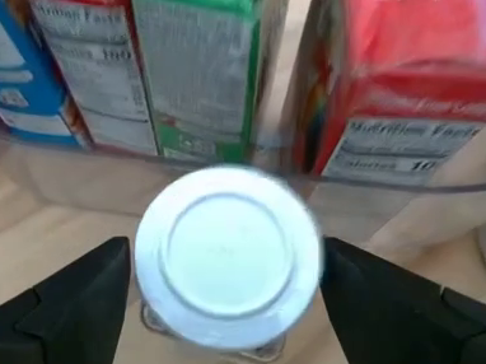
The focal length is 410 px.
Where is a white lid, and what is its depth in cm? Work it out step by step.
Pixel: (229, 260)
Edge pixels: (163, 192), (293, 322)
Apparent size = √((293 − 163)² + (322 − 192)²) = 184 px
Physical size ≈ 4.4 cm
Distance = focal length × physical size ÷ apparent size = 410 × 4.4 ÷ 184 = 9.8 cm
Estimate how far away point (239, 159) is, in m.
0.186
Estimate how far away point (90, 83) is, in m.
0.170
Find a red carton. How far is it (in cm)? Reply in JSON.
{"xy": [435, 66], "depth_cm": 9.7}
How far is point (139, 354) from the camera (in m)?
0.190
